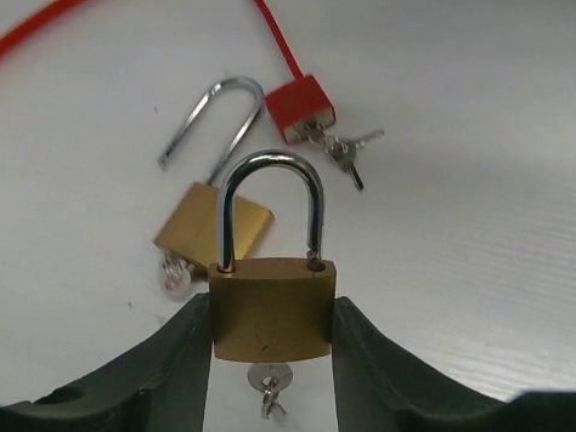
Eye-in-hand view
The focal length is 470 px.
From the camera, how far is the spot at [40, 97], in millimetres?
372 mm.
Range to the key @ [270, 379], in millimetres?
155 mm.
Find which of the brass padlock @ [271, 310] and the spot at [150, 142] lies farther from the camera.
The spot at [150, 142].
Tell me the distance from the camera to the spot at [500, 63]. Use millimetres.
277 mm.
Out of the spot at [100, 397] and the spot at [222, 347], which is closer in?
The spot at [100, 397].
